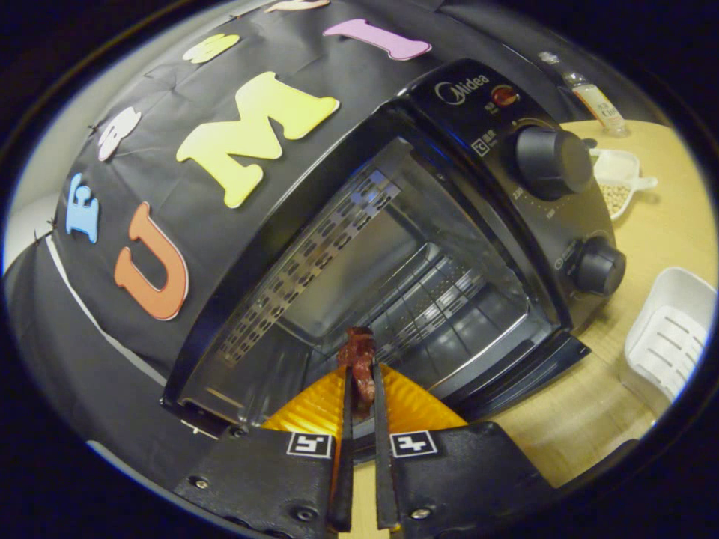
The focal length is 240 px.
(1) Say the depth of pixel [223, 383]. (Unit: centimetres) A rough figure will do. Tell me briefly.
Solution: Pixel [223, 383] appears at a camera distance of 17 centimetres.
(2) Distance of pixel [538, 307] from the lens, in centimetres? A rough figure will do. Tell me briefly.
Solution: Along the camera's viewing axis, pixel [538, 307] is 11 centimetres out.
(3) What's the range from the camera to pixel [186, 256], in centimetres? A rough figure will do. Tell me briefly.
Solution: The z-distance from the camera to pixel [186, 256] is 48 centimetres.
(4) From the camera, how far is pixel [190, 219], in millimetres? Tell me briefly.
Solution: Looking through the camera, pixel [190, 219] is about 456 millimetres away.
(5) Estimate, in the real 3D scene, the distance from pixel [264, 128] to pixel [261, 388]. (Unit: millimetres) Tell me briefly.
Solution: Going straight from pixel [264, 128] to pixel [261, 388] covers 556 millimetres.
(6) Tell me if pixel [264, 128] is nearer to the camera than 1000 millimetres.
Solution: Yep.
